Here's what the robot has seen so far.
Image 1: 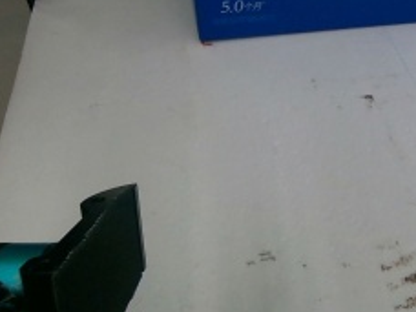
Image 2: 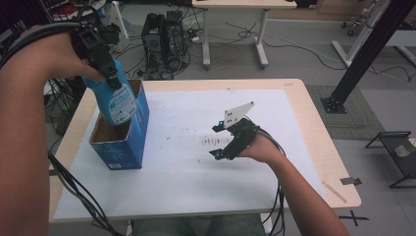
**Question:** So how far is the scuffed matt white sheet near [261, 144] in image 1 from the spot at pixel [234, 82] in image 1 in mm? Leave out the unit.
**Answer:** 62

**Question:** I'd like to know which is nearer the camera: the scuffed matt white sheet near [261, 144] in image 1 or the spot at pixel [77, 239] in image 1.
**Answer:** spot at pixel [77, 239] in image 1

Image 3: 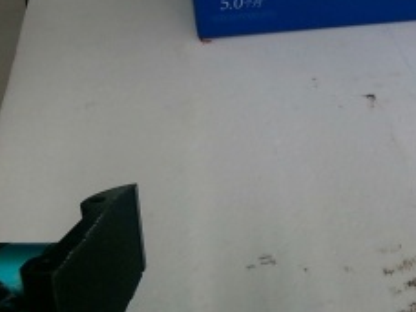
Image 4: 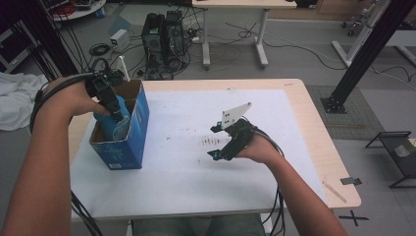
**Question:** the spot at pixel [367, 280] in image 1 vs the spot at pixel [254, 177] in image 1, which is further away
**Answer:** spot at pixel [254, 177] in image 1

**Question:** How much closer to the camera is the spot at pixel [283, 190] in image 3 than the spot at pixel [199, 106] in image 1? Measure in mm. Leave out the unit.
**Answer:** 52

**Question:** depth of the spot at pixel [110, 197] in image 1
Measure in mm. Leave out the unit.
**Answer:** 93

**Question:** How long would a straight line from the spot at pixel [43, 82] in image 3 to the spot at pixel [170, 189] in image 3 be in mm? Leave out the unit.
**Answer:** 137

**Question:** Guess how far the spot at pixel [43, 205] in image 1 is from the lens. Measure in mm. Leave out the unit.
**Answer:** 250

